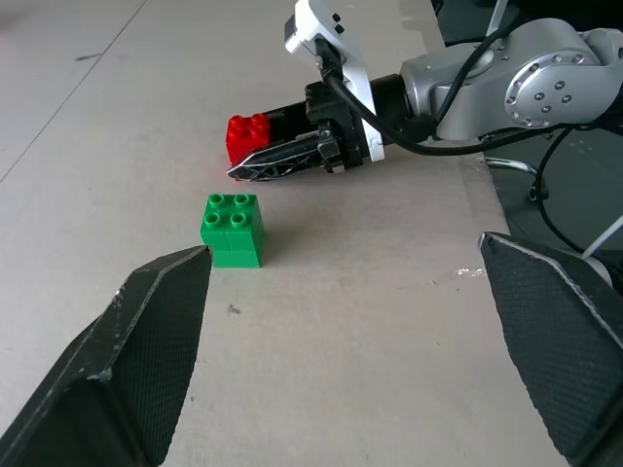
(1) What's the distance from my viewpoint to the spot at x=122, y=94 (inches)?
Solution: 15.0
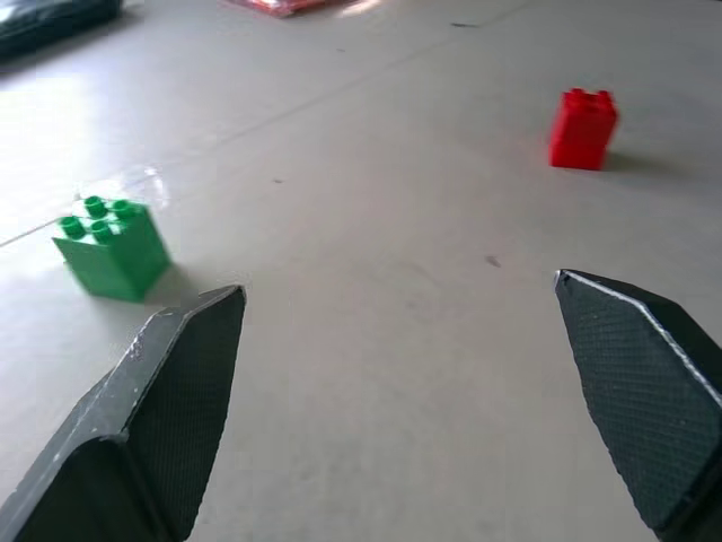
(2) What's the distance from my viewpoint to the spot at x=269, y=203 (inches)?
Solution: 10.2
